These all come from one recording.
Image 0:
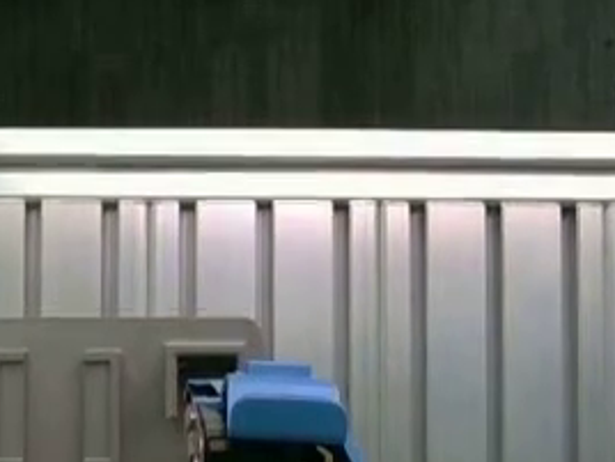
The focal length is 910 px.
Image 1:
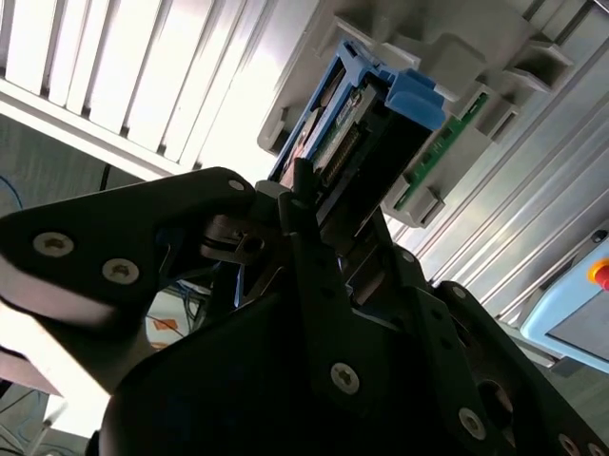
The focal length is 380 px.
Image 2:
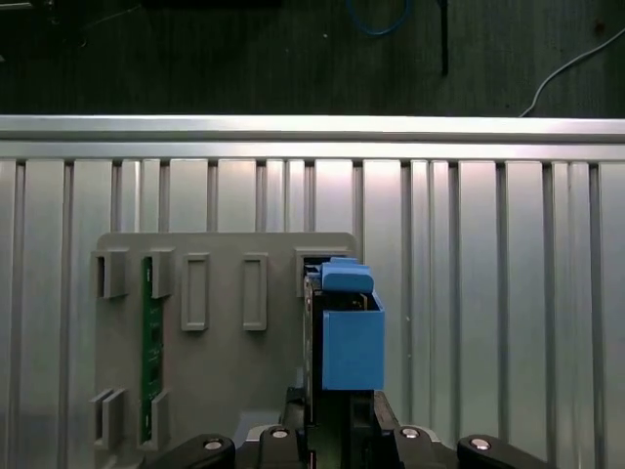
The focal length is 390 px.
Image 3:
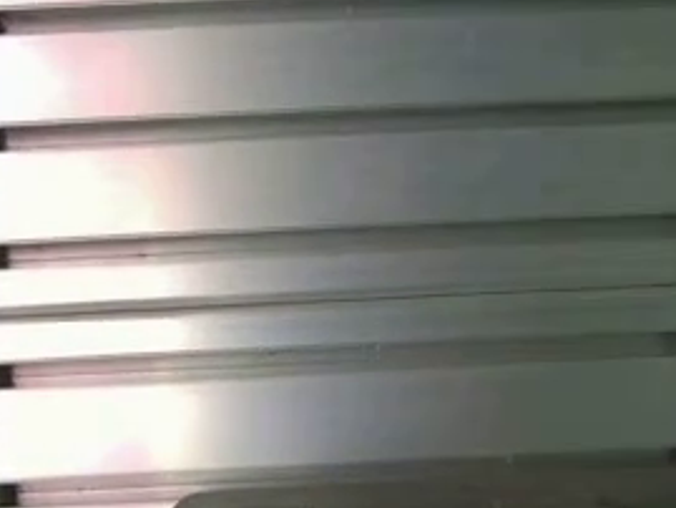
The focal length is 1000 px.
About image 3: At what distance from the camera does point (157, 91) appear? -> 0.35m.
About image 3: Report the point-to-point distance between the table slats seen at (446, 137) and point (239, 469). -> 0.13m.
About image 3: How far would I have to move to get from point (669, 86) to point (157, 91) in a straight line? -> 0.17m.
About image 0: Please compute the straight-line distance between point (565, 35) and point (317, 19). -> 0.36m.
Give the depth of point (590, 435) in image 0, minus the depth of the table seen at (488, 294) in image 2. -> 0.16m.
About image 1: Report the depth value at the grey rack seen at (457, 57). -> 0.21m.
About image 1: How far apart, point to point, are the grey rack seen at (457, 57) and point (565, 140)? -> 0.25m.
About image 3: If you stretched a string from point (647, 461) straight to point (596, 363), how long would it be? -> 0.04m.
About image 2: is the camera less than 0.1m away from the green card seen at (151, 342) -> No.
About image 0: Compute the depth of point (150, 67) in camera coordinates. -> 1.30m.
